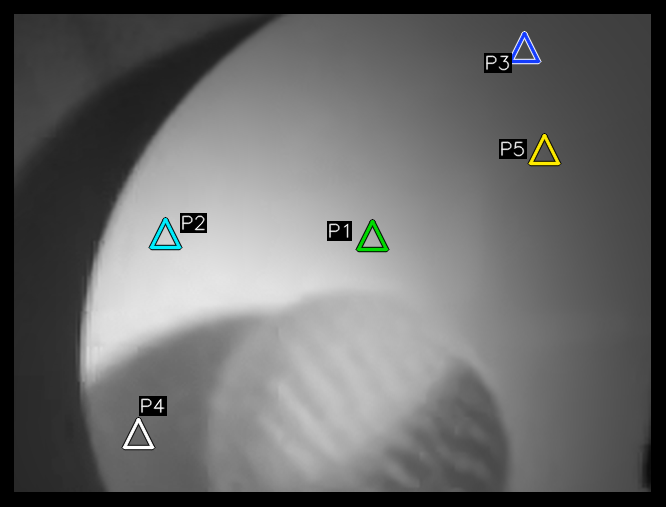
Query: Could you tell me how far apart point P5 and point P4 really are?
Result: Straight line: 7.6 cm.
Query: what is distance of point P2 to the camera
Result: Somewhere near 16.2 cm.
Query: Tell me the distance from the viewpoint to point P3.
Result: That's 16.6 cm.
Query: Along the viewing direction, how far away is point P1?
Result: That's 16.9 cm.
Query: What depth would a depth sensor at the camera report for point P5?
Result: I'd estimate 17.1 cm.
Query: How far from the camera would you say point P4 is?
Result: About 16.7 cm.
